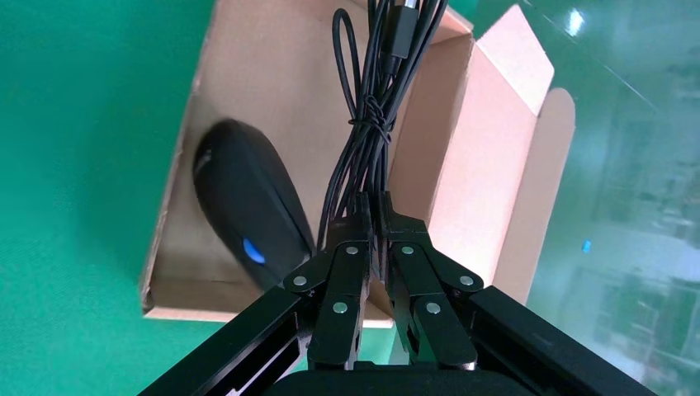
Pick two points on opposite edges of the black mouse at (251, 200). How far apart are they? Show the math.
True span: about 5.4 cm
Edges: (210, 223), (290, 179)
Apparent span = sqrt((290 - 210)^2 + (223 - 179)^2) = 91 px
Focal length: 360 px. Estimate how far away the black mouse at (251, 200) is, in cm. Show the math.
Depth = focal length * true span / apparent span = 360 * 5.4 / 91 = 21.4 cm
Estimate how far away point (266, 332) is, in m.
0.084
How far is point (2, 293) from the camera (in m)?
0.188
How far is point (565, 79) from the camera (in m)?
0.442
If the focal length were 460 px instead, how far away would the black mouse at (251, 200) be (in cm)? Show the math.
Depth = focal length * true span / apparent span = 460 * 5.4 / 91 = 27.3 cm
